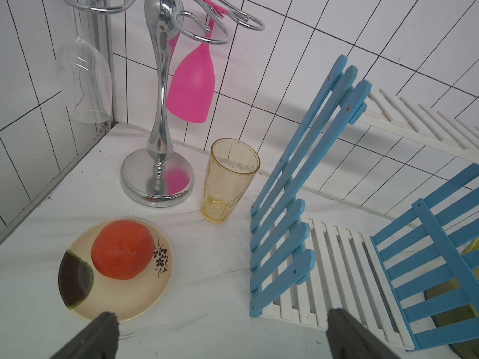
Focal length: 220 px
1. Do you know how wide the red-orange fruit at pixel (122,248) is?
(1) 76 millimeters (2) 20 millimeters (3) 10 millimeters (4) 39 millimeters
1
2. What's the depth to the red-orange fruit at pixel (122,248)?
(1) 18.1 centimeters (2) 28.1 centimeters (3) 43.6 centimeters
2
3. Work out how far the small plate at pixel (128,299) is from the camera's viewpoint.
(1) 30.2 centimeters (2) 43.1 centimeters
1
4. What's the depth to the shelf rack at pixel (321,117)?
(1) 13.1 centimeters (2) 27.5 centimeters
2
